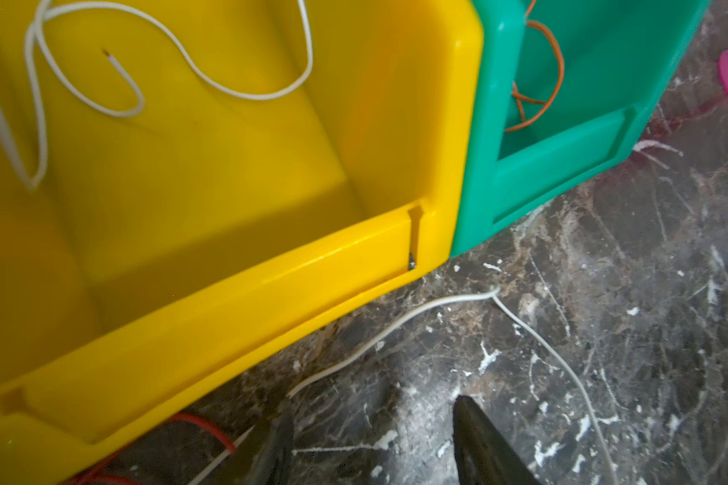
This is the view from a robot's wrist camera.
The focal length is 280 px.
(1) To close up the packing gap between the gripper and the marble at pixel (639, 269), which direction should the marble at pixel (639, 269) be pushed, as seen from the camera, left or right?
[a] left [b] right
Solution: a
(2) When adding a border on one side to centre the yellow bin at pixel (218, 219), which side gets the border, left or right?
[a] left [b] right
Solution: a
